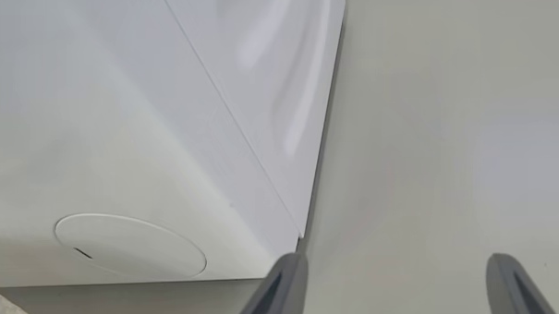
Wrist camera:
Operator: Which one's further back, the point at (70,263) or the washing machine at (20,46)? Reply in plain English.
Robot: The point at (70,263), it's more distant.
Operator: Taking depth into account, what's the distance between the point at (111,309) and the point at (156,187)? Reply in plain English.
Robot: It's about 0.208 m.
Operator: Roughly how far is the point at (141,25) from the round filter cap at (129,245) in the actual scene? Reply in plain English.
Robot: 0.194 m
